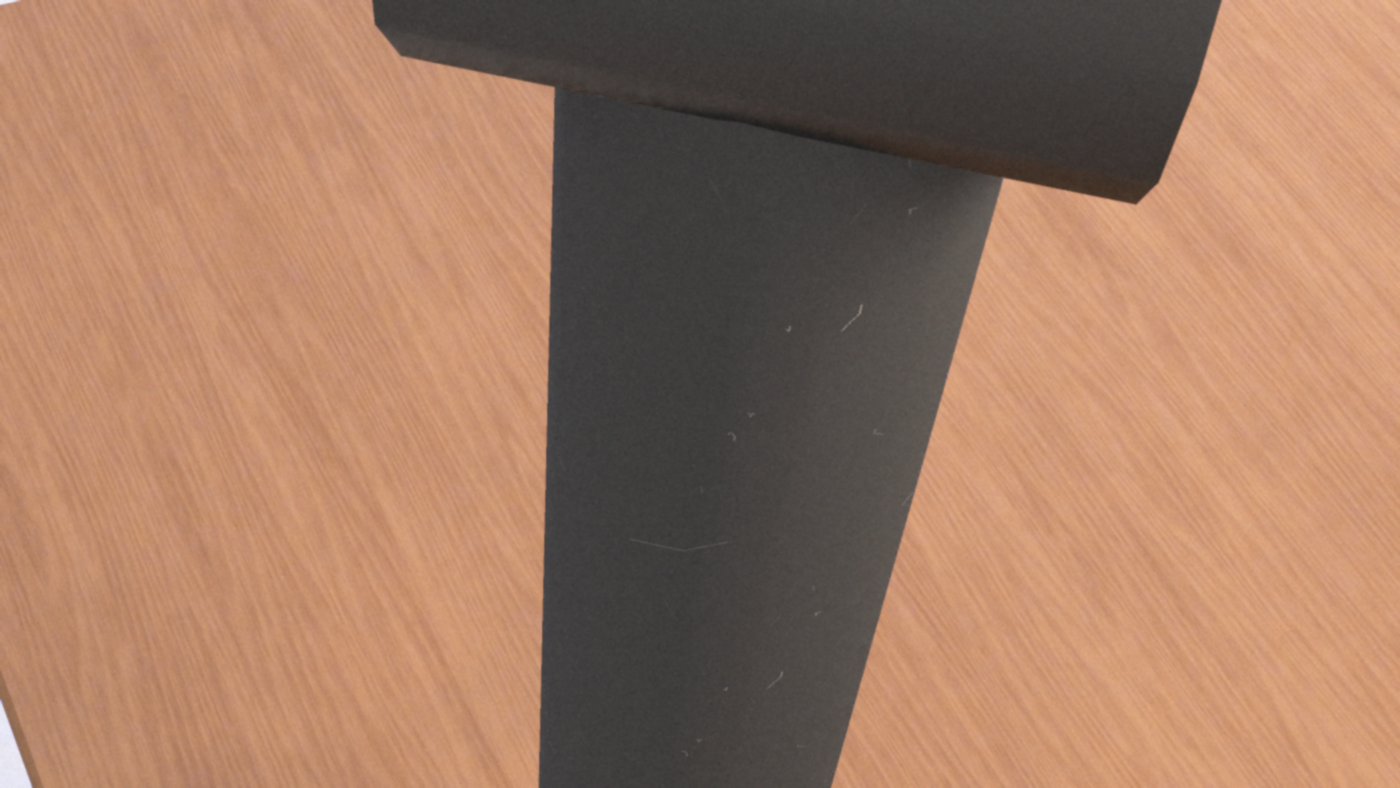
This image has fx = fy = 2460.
Prompt: In terms of distance to the camera, which is greater: the surface at 964,359 or the surface at 641,680?
Response: the surface at 964,359

Prompt: What is the depth separation between the surface at 555,604 and the surface at 1071,541, the farther of the two?
Response: 0.579 meters

Prompt: By how much does the camera's distance to the surface at 529,671 exceed its distance to the surface at 741,120?
Response: 0.689 meters

